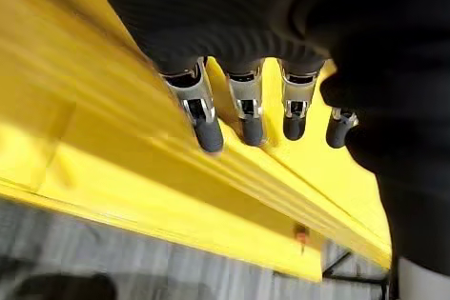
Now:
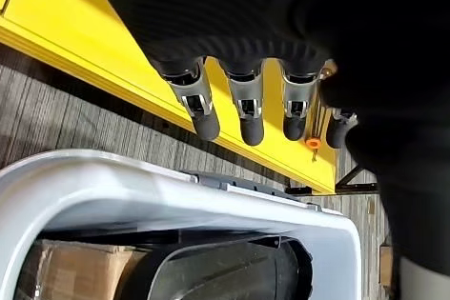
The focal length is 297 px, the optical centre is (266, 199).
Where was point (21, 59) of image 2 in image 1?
hidden
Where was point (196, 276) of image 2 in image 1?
out of view
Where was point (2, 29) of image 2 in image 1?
[36, 204]
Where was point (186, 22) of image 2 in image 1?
on the gripper
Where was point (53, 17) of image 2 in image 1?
[81, 185]
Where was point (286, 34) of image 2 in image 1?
on the gripper
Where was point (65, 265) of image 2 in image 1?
out of view
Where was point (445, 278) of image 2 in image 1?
on the gripper
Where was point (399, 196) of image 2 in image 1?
on the gripper
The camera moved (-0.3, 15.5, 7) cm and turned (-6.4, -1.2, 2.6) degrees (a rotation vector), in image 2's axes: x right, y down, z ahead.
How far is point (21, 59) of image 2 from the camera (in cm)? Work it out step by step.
Same point in image 1: hidden, so can't triangulate
Depth ≈ 45.9 cm
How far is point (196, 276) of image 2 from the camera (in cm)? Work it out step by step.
Same point in image 1: out of view, so can't triangulate
Depth ≈ 25.3 cm
